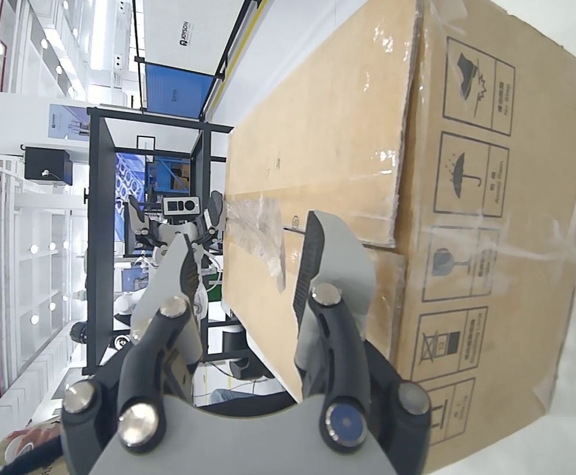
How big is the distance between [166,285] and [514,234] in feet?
0.55

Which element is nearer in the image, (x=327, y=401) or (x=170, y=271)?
(x=327, y=401)

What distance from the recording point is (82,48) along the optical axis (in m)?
4.31

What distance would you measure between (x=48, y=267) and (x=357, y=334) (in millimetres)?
5980

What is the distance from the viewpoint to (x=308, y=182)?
18.4cm

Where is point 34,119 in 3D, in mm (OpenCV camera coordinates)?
(-2566, -1182, 2441)

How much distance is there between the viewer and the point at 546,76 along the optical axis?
0.15 metres

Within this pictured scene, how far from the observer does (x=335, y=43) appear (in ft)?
0.52

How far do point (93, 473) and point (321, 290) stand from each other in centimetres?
6.4

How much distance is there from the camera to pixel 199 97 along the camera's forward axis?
3.60m

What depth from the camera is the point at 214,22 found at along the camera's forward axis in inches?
96.34

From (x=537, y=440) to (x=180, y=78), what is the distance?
3.93 meters

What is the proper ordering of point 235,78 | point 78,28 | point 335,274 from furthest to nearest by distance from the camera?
point 78,28 → point 235,78 → point 335,274

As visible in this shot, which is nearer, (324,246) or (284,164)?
(324,246)

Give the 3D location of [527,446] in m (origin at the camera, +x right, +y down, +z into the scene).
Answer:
(0.183, 0.159, 0.221)

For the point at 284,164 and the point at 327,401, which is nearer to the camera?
the point at 327,401

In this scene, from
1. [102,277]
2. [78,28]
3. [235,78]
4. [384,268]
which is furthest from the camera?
[78,28]

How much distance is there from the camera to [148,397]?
0.06 m

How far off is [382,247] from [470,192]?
46mm

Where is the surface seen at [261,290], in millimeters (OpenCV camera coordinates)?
(-27, 54, 265)

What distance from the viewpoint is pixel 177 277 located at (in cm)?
9.8

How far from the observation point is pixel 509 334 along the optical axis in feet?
0.53

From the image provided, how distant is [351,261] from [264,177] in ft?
0.58
